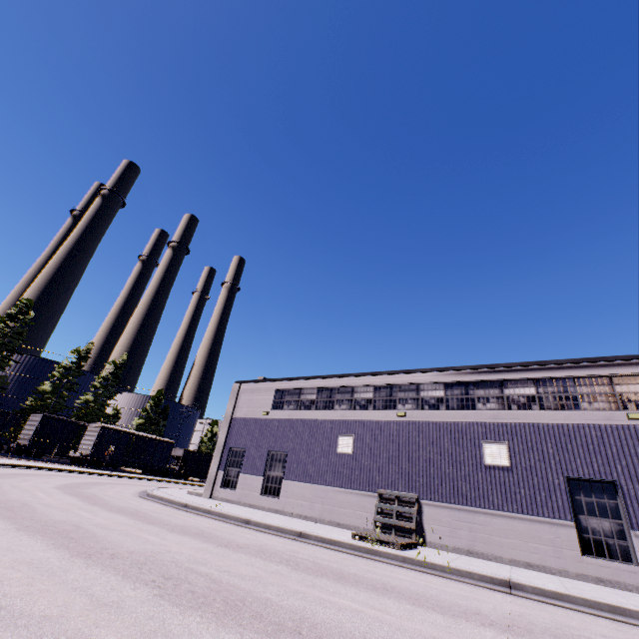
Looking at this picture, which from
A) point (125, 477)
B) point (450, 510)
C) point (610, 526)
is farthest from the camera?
point (125, 477)

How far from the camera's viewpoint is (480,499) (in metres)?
13.3

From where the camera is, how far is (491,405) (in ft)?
48.7

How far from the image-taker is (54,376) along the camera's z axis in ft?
145

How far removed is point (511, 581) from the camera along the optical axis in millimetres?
8852

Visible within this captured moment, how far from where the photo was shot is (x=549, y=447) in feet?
42.3

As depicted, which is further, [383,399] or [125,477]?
[125,477]

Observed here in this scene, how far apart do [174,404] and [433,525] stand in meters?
63.3

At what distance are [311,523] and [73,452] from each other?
36967 mm

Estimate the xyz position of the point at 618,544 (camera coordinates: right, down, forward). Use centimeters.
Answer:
(1016, 765, 1086)

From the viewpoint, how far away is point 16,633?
3203 millimetres

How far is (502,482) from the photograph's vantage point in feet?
43.2

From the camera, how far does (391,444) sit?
16.2m

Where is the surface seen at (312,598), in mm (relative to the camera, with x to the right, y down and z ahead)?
(-133, 4944, 5660)

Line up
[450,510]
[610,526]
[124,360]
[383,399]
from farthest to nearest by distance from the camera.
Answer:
[124,360] > [383,399] > [450,510] > [610,526]

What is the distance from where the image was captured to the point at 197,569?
20.6ft

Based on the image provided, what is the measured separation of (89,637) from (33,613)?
0.91m

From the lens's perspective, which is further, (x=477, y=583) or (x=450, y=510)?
(x=450, y=510)

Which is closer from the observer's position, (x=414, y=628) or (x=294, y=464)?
(x=414, y=628)

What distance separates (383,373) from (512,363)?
20.9 feet

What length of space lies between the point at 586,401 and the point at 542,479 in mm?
3682

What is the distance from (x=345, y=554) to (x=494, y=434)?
8199mm

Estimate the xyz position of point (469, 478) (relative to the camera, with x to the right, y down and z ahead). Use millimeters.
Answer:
(6507, 6896, 13836)
